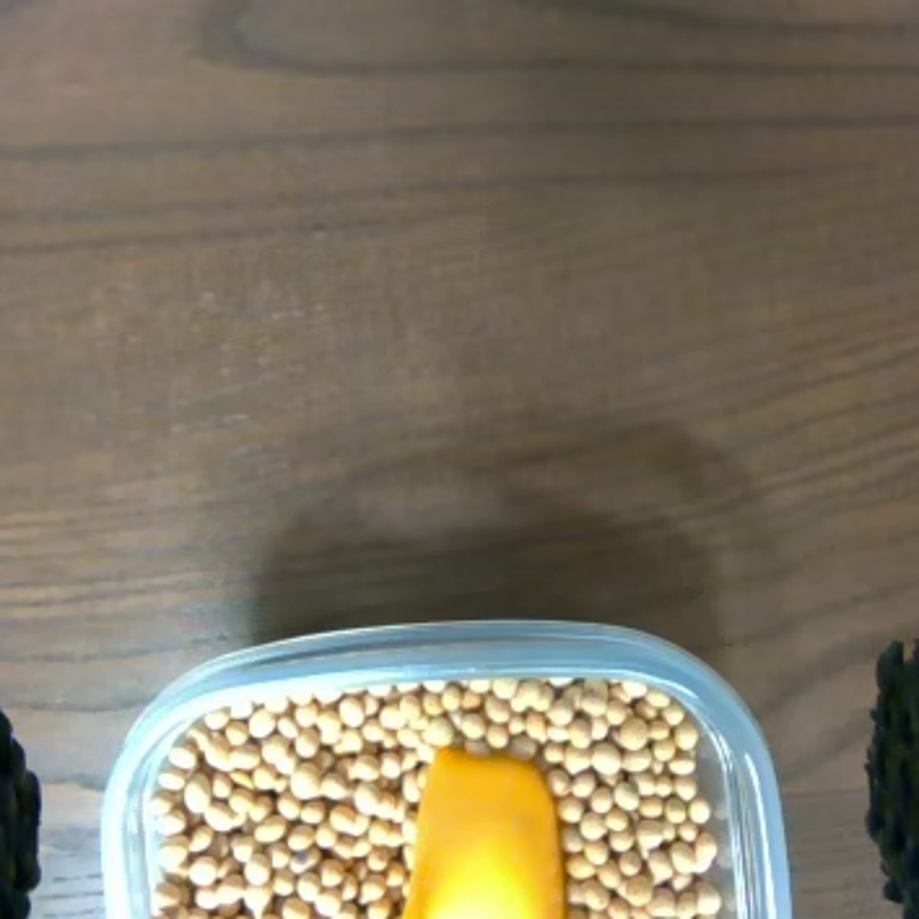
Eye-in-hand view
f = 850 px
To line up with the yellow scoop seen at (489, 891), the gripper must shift right.
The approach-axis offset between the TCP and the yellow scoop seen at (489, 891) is 57 mm.
